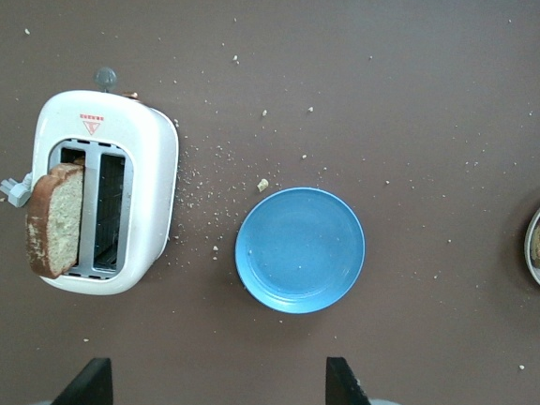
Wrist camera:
<question>Is the toaster at (x=126, y=142) supposed to come closer to the camera or go farther from the camera to get to the blue plate at (x=301, y=240)?</question>
<answer>Farther.</answer>
<question>Horizontally in the image, is the toaster at (x=126, y=142) on the left or the right of the blue plate at (x=301, y=240)?</question>
<answer>Left.</answer>
<question>To reach the blue plate at (x=301, y=240) in this image, which way should the toaster at (x=126, y=142) go vertically?</question>
<answer>Down.</answer>
